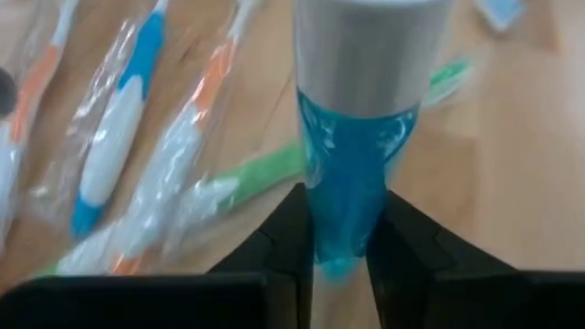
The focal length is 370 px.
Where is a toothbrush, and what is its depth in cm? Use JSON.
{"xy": [116, 127], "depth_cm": 14.8}
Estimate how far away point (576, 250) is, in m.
0.129
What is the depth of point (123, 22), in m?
0.194
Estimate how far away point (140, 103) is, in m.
0.156
